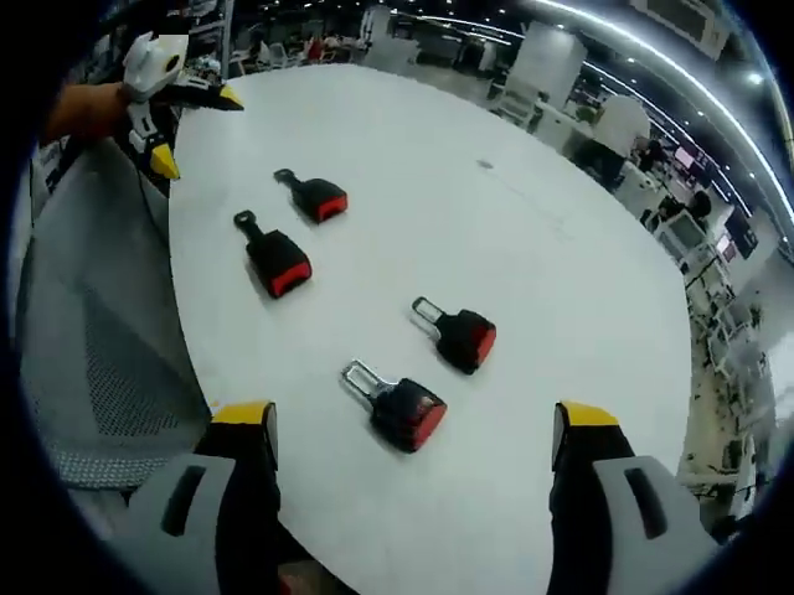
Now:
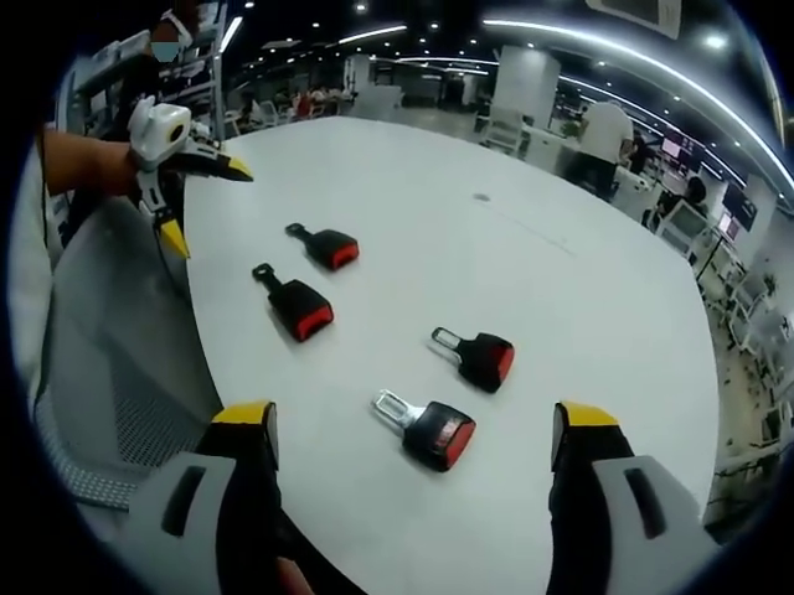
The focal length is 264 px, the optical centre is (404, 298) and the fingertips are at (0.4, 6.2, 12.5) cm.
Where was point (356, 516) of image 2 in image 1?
[321, 491]
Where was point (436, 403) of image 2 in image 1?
[408, 380]
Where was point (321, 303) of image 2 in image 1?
[301, 258]
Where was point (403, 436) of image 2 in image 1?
[372, 412]
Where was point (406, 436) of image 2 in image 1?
[375, 412]
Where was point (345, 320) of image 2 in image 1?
[324, 277]
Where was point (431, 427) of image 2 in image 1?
[401, 406]
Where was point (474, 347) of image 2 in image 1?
[455, 323]
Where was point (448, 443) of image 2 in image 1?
[418, 424]
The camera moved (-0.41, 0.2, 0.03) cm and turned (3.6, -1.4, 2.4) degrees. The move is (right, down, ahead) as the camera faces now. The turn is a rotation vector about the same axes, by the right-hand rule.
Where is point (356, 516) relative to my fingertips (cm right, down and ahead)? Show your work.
Same point in image 1: (321, 491)
Lens distortion: too large to triangulate
Estimated depth ≈ 15.1 cm
Right of the camera ≈ -3.7 cm
Down from the camera ≈ 17.1 cm
From the fingertips = (right, down, depth) − fingertips = (-3.7, 17.1, 15.1) − (0.4, 6.2, 12.5) = (-4.1, 10.9, 2.6) cm
If I closed now, would that point be between the fingertips? no
